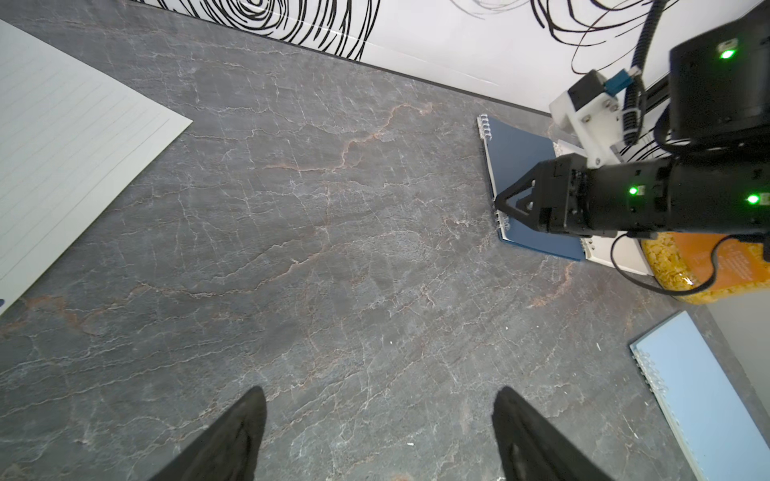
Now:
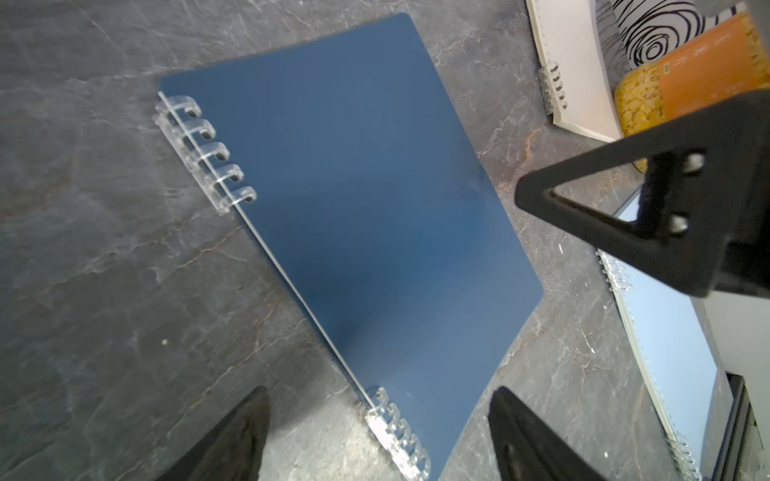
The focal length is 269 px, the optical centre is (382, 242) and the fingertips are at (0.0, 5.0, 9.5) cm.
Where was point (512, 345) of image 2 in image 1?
[560, 404]
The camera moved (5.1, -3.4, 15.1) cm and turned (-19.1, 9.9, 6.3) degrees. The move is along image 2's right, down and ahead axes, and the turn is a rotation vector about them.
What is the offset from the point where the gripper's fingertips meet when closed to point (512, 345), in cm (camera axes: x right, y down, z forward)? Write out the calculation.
Same point in image 1: (560, 404)
Lens distortion: small, but non-square pixels can throw off triangulation
Estimated depth ≈ 18.9 cm
Right of the camera ≈ 9.2 cm
Down from the camera ≈ 6.7 cm
Offset = (right, down, depth) - fingertips = (9.2, 6.7, 18.9) - (0.0, 5.0, 9.5) = (9.2, 1.7, 9.4) cm
Between the fingers? no
